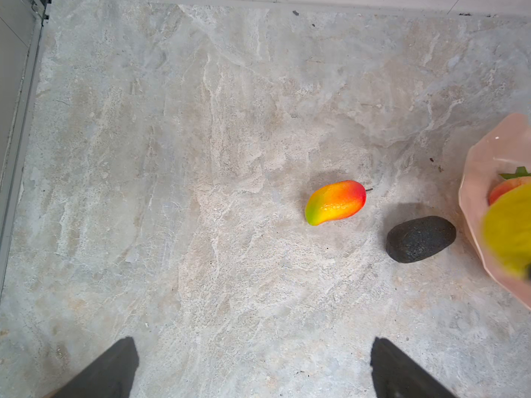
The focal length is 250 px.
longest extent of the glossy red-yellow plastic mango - 7.9 cm
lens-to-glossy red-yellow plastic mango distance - 31.0 cm
